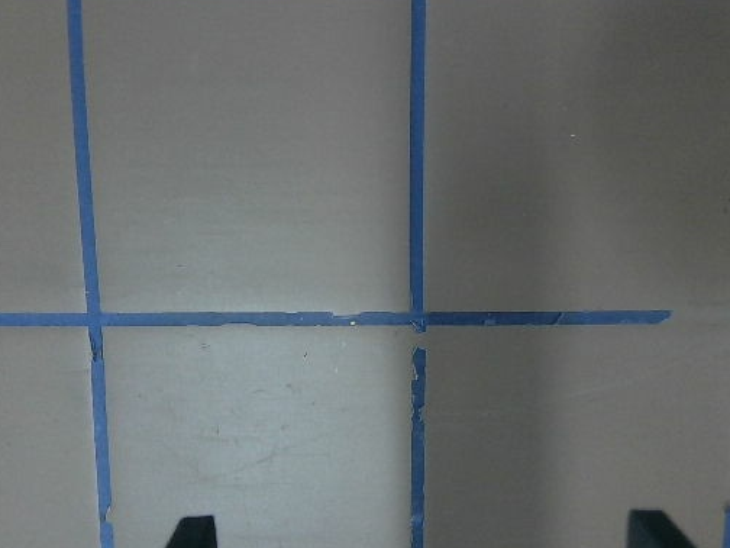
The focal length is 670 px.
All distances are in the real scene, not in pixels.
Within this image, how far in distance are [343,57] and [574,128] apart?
16.9 centimetres

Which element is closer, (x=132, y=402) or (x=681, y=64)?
(x=681, y=64)

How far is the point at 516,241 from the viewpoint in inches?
19.12

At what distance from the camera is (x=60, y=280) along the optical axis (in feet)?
1.62

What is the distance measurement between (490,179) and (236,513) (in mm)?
316

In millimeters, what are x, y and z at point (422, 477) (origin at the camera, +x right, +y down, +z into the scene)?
(44, 155, 508)

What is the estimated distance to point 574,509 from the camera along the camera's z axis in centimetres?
51.0

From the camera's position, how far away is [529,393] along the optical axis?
499 mm

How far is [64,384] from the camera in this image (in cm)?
50.3

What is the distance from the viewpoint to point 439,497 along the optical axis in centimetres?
51.0

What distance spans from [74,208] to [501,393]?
341mm

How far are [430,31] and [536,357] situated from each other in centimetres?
24.5

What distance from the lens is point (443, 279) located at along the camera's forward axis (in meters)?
0.49

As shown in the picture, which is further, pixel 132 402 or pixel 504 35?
pixel 132 402

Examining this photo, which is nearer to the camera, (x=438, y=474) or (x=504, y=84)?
(x=504, y=84)

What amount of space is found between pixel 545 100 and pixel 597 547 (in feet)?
1.11

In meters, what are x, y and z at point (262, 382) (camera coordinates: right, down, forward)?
(-0.076, 0.081, 0.500)

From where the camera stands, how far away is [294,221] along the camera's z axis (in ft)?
1.59

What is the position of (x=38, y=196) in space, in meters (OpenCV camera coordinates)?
(-0.236, -0.056, 0.486)

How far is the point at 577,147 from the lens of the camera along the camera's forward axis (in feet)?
1.57

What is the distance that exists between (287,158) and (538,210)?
0.601 feet
